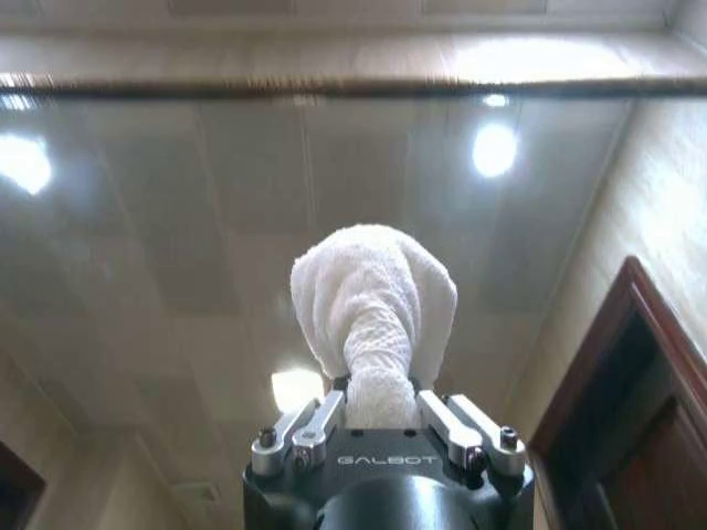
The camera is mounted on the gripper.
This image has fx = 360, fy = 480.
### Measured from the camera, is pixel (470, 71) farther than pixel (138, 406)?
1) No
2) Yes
1

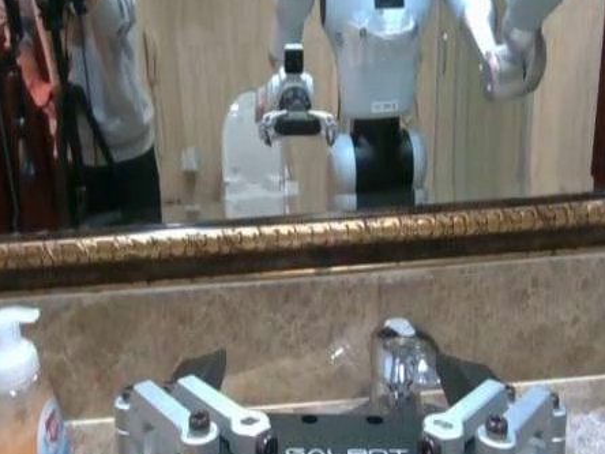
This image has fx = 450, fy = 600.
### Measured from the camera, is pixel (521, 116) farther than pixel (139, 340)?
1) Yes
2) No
1

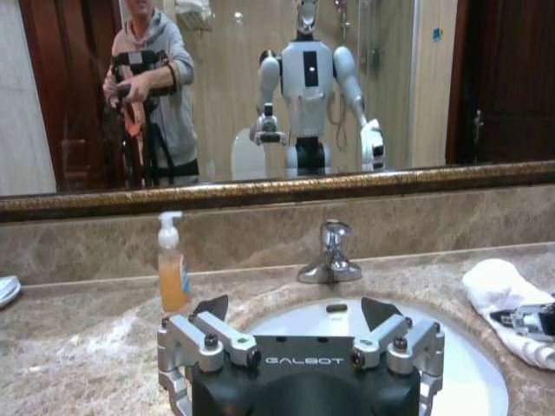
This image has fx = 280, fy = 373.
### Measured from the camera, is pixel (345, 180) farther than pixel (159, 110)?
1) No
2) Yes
1

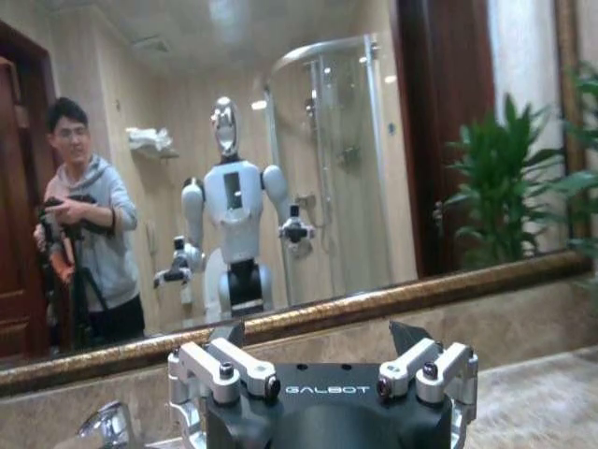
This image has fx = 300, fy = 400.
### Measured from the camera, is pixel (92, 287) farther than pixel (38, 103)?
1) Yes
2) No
2

